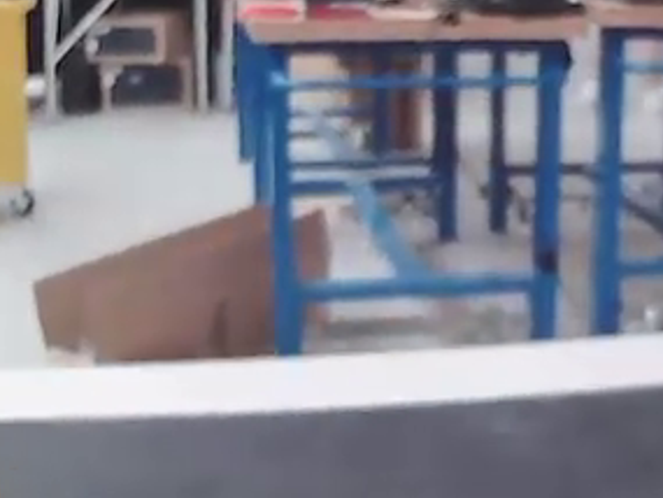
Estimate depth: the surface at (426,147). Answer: 492.8 cm.
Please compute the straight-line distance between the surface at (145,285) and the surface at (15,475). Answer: Estimated: 186.8 cm.
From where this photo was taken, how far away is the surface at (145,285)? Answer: Around 274.3 cm.
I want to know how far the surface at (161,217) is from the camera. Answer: Roughly 432.8 cm from the viewpoint.
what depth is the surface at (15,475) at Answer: That's 88.4 cm.
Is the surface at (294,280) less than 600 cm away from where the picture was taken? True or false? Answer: True.
